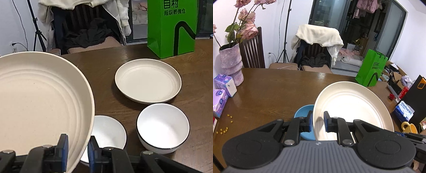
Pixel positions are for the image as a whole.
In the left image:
sensor-to-large cream plate seen at (13, 106) distance: 17.7cm.
the surface at (169, 6) z distance from camera: 53.2cm.
the surface at (62, 107) depth from viewpoint: 17.6cm.
